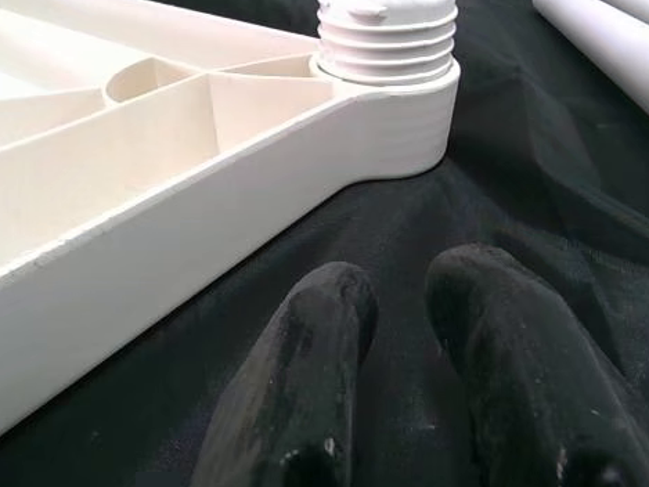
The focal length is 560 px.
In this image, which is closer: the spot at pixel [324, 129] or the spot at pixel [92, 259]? the spot at pixel [92, 259]
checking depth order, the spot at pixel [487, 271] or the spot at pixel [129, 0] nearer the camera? the spot at pixel [487, 271]
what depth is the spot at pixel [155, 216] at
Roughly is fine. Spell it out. thirteen centimetres
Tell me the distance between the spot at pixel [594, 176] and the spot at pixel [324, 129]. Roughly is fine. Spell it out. ten centimetres
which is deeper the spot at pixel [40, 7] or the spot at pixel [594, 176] the spot at pixel [40, 7]
